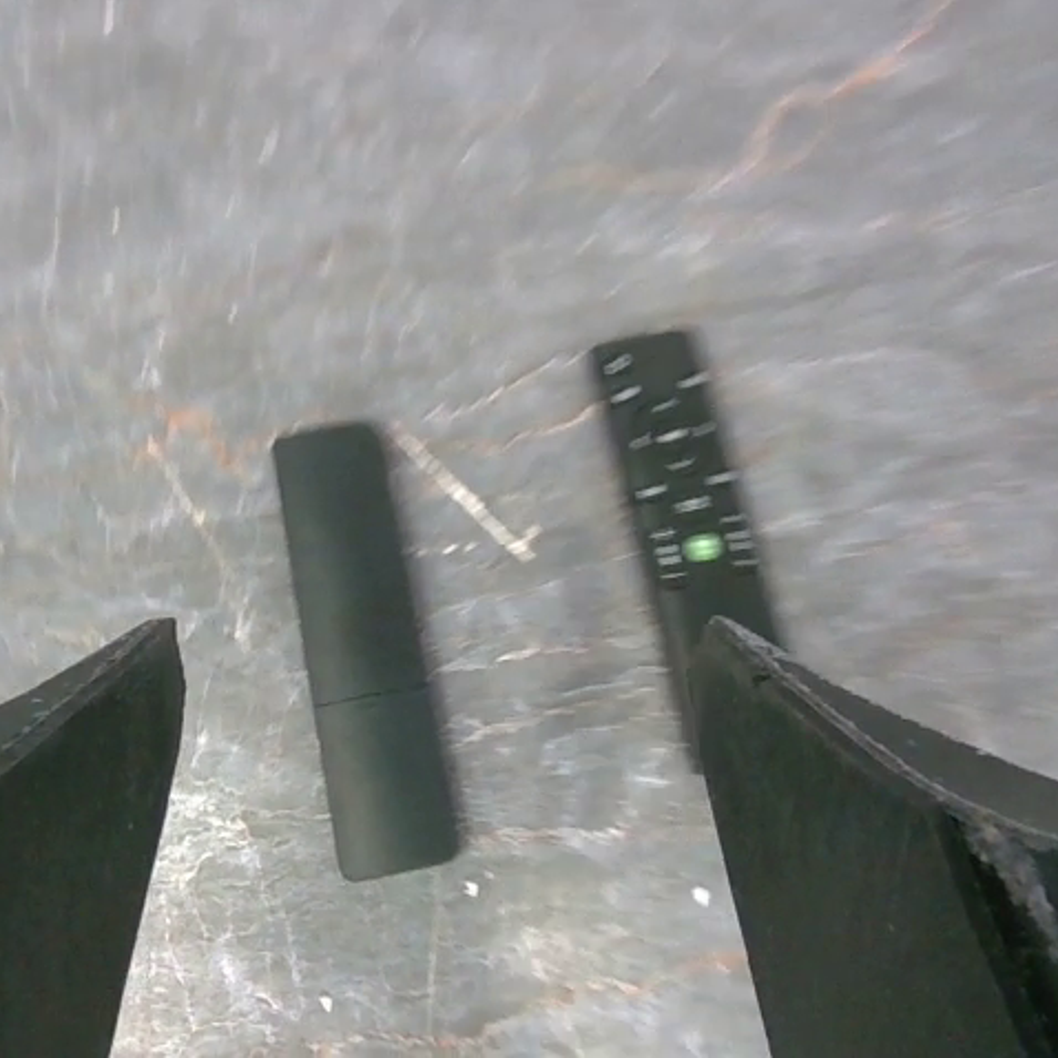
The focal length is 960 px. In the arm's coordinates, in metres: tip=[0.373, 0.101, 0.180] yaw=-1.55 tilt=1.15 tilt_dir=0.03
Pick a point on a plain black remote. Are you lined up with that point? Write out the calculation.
Plain black remote: pixel (366, 649)
Going straight down, the gripper lands at: (455, 715)
Gap right in the picture ≈ -0.029 m
Gap up in the picture ≈ 0.020 m
Picture right, in the arm's axes = (cos(yaw), sin(yaw)) = (cos(-1.55), sin(-1.55)) = (0.021, -1.000)
Picture up, in the arm's axes = (-sin(yaw), cos(yaw)) = (1.000, 0.021)
Move = gap right · picture right + gap up · picture up = -0.029 · (0.021, -1.000) + 0.020 · (1.000, 0.021) = (0.019, 0.029) m
Goal = tip + move = (0.373, 0.101) + (0.019, 0.029) = (0.392, 0.130) m
Distance to move = √(0.019² + 0.029²) = 0.035 m
Lined up (within 0.02 m)? 0.035 ≥ 0.02, so no
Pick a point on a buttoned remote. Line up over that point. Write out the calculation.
Buttoned remote: pixel (682, 516)
Going straight down, the gripper lands at: (455, 715)
Gap right in the picture ≈ 0.076 m
Gap up in the picture ≈ 0.063 m
Picture right, in the arm's axes = (cos(yaw), sin(yaw)) = (cos(-1.55), sin(-1.55)) = (0.021, -1.000)
Picture up, in the arm's axes = (-sin(yaw), cos(yaw)) = (1.000, 0.021)
Move = gap right · picture right + gap up · picture up = 0.076 · (0.021, -1.000) + 0.063 · (1.000, 0.021) = (0.065, -0.075) m
Goal = tip + move = (0.373, 0.101) + (0.065, -0.075) = (0.438, 0.026) m
Distance to move = √(0.065² + (-0.075)²) = 0.099 m
Lined up to begin with (within 0.02 m)? 0.099 ≥ 0.02, so no
